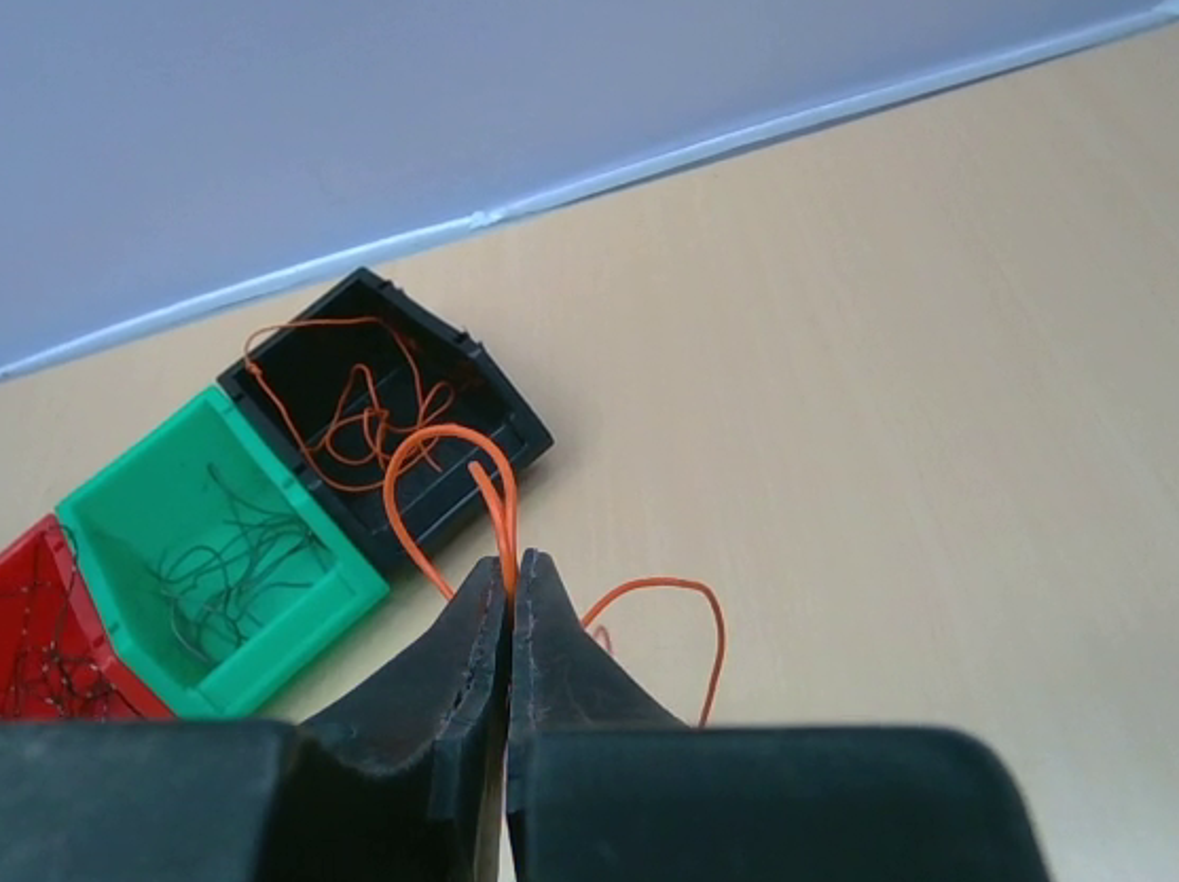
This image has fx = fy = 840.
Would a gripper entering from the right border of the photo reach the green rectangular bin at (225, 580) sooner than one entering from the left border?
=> no
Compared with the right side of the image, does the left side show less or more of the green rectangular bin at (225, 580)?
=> more
